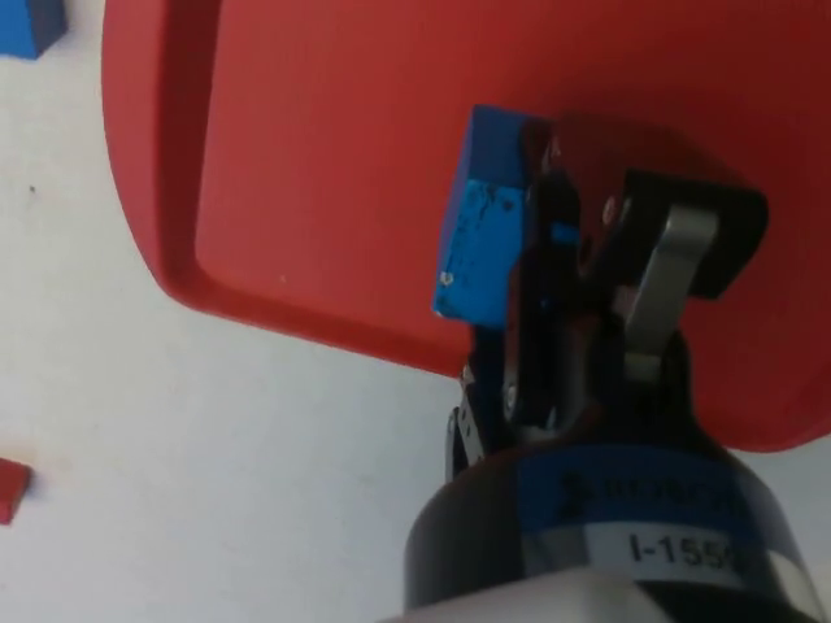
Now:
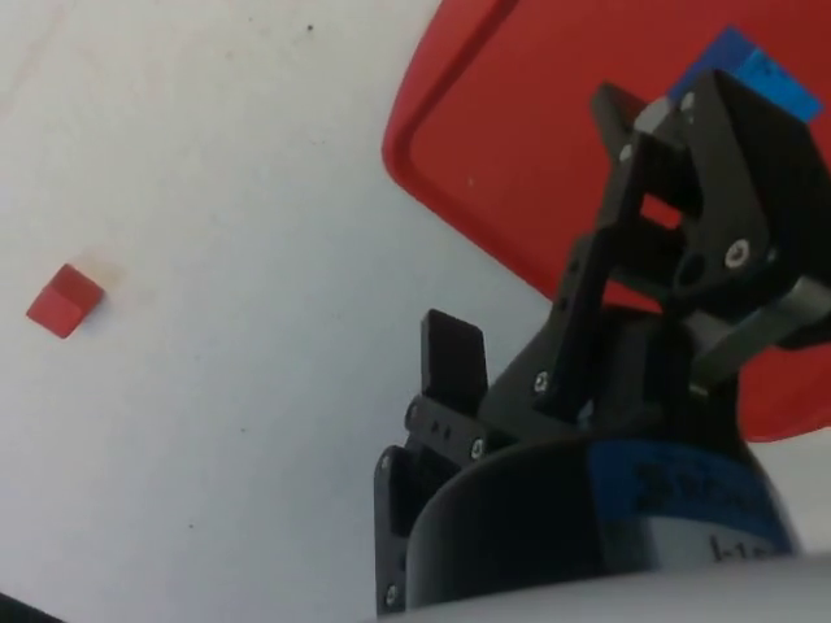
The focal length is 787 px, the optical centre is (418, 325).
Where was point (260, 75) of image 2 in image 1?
[19, 250]
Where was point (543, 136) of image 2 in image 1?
[327, 209]
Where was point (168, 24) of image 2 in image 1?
out of view
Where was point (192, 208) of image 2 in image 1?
[48, 380]
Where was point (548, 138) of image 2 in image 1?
[334, 208]
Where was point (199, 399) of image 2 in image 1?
[170, 529]
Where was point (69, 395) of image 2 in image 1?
[65, 550]
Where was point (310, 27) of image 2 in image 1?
[33, 189]
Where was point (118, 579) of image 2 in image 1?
out of view
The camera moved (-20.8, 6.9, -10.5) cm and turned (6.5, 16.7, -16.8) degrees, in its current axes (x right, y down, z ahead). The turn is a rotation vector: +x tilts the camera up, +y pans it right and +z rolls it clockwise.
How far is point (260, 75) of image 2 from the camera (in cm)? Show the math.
Match in image 1: (19, 250)
Lens distortion: small
With the camera's turn undone = (19, 250) rotated by (-6.5, -16.7, 16.8) degrees = (-280, 159)
Shift in x = -280 − 260 = -540 px
Pixels from centre = -280 − 418 = -698 px
Depth = (focal length × move right − pixels from centre × move ahead) ÷ shift = (787 × (-20.8) − (-698) × (-10.5)) ÷ (-540) = (-16369.6 − 7329) ÷ (-540) = -23698.6 ÷ (-540) = 43.9 cm
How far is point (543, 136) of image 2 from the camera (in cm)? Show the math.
Match in image 1: (327, 209)
Lens distortion: small
With the camera's turn undone = (327, 209) rotated by (-6.5, -16.7, 16.8) degrees = (113, 236)
Shift in x = 113 − 543 = -430 px
Pixels from centre = 113 − 418 = -305 px
Depth = (focal length × move right − pixels from centre × move ahead) ÷ shift = (787 × (-20.8) − (-305) × (-10.5)) ÷ (-430) = (-16369.6 − 3202.5) ÷ (-430) = -19572.1 ÷ (-430) = 45.5 cm
